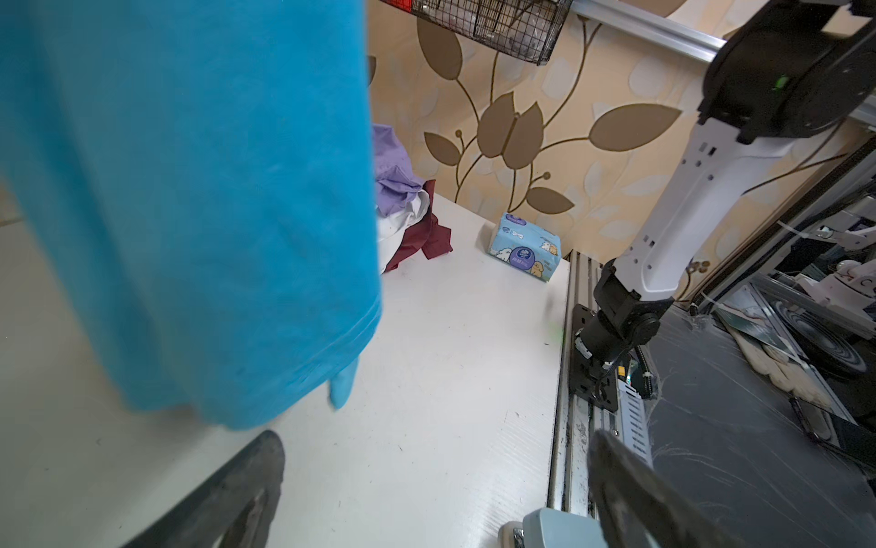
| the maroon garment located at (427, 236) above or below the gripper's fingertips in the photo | Above. |
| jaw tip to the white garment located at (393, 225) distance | 41.1 centimetres. |
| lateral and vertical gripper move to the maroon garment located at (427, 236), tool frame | Left by 1.0 centimetres; down by 9.6 centimetres. |
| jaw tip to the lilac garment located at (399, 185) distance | 43.6 centimetres. |
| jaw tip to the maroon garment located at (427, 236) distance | 44.4 centimetres. |
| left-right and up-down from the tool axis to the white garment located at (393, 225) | Left by 6.2 centimetres; down by 6.6 centimetres. |
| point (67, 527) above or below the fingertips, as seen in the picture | Below. |
